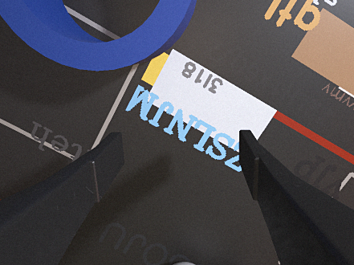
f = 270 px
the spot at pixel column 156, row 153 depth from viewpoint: 8.2 in.
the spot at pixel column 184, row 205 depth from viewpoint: 8.6 in.
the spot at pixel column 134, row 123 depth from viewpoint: 7.9 in.
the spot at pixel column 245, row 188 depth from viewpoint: 8.3 in.
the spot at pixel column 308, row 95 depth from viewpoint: 7.3 in.
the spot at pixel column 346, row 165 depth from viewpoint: 7.8 in.
